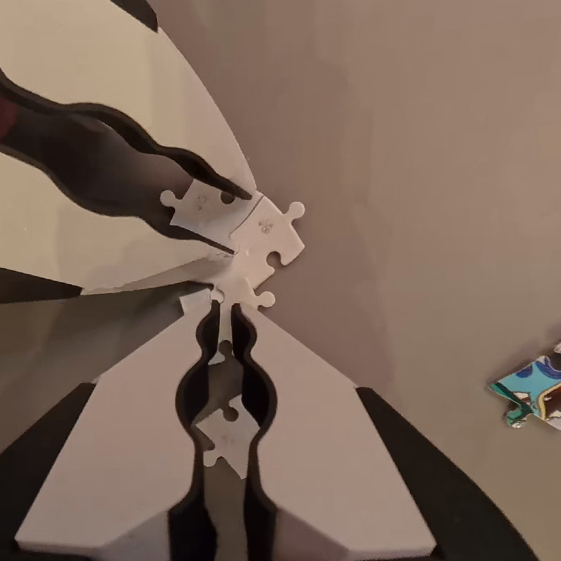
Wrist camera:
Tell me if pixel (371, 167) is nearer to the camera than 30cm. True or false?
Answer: True.
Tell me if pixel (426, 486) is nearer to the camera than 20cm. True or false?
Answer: True.
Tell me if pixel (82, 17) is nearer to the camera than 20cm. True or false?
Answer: True.
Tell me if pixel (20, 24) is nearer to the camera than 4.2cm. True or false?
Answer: False.
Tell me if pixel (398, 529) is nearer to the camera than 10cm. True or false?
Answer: True.
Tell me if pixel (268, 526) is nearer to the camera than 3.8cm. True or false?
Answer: False.
